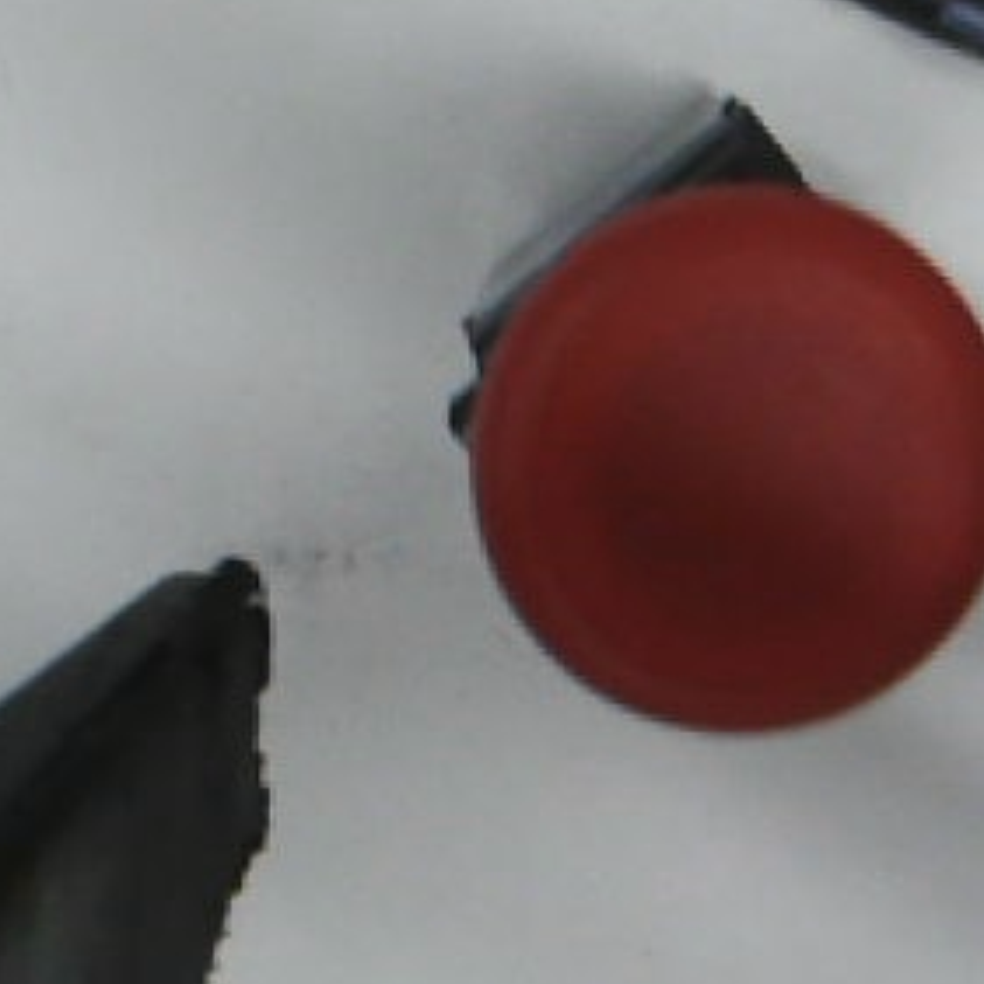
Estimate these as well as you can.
narrower than 8.4 centimetres, the red button at (744, 418)?
Answer: Yes.
What's the z-distance of the red button at (744, 418) from the camera?
Answer: Around 11.9 centimetres.
